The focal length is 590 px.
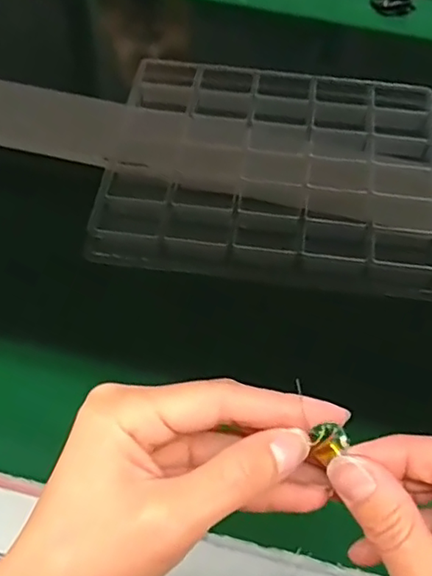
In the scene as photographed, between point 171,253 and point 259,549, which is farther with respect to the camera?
point 171,253

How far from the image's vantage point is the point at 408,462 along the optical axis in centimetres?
19.8

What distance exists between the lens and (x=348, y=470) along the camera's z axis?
0.195m

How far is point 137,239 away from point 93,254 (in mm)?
40

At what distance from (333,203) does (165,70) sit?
0.227 meters

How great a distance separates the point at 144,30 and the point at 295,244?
0.906 meters

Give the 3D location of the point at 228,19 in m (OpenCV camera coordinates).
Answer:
(0.026, -0.547, 1.253)

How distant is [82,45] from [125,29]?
28.7 cm

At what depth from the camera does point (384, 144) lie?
1.833 ft

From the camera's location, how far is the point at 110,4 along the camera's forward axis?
1.162 m

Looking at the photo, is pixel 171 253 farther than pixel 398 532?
Yes

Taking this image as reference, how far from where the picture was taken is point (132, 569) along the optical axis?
0.591 feet

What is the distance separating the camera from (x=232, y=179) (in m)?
0.524

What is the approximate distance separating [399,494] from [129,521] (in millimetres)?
90

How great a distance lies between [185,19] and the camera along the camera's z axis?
1.266 m

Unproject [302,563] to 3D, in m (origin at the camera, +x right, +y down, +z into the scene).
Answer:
(0.055, 0.173, 0.357)

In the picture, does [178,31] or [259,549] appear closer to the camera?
[259,549]

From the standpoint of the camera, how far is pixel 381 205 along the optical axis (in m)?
0.509

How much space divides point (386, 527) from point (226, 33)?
124.6cm

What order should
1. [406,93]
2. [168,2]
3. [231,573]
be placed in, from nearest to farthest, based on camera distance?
1. [231,573]
2. [406,93]
3. [168,2]

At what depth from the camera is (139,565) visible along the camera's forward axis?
0.180m

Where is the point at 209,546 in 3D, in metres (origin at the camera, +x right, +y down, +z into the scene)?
(-0.004, 0.167, 0.370)

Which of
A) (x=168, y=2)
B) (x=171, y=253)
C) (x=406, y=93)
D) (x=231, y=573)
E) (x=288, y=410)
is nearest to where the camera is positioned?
(x=288, y=410)
